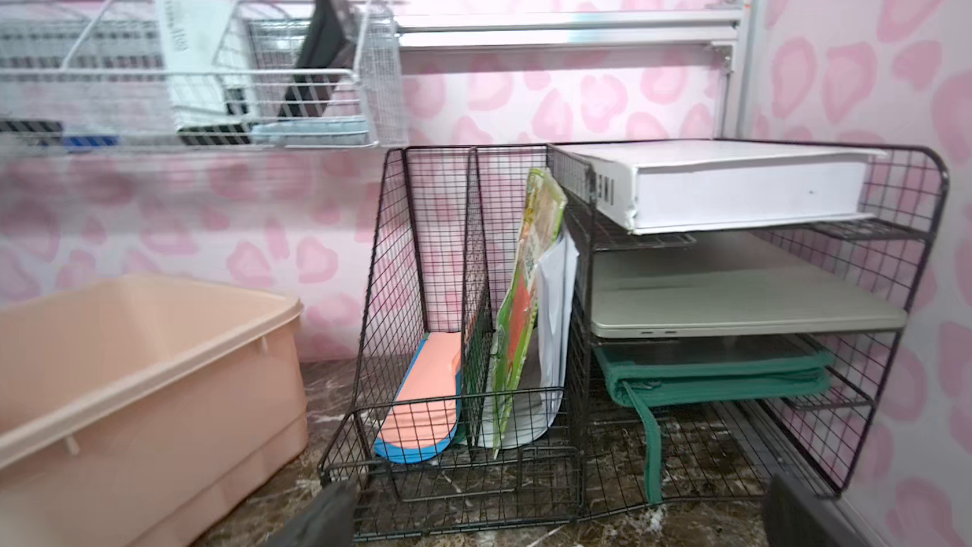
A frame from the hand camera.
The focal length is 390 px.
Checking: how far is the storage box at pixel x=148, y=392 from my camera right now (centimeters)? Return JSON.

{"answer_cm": 24.6}

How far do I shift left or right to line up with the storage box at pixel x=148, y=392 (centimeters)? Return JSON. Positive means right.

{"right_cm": -25.4}

